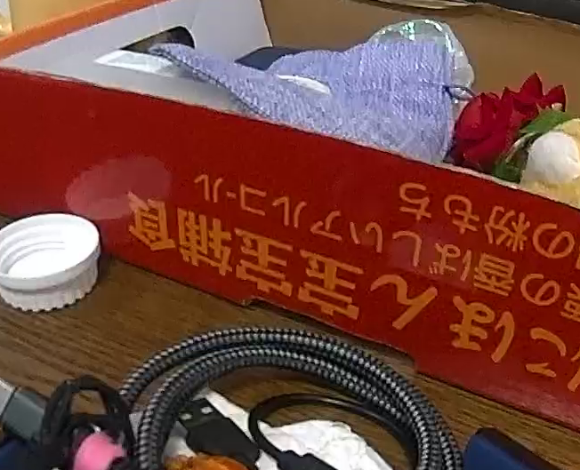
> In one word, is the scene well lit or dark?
Lit
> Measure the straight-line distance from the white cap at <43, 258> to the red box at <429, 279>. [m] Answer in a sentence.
The estimated distance from the red box at <429, 279> to the white cap at <43, 258> is 0.130m.
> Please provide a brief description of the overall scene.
An open red box printed with upside-down orange East Asian characters stands on a table, holding a light purple knitted item, a red flower and other objects. In front of it are a round white ridged item, a coiled braided cable, a black USB cable and some crumpled white material.
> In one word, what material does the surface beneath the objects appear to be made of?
Wood
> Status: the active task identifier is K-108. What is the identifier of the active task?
The active task identifier is K-108.
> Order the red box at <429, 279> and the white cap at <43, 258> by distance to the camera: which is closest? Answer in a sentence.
Between the red box at <429, 279> and the white cap at <43, 258>, the lens is nearest to the red box.
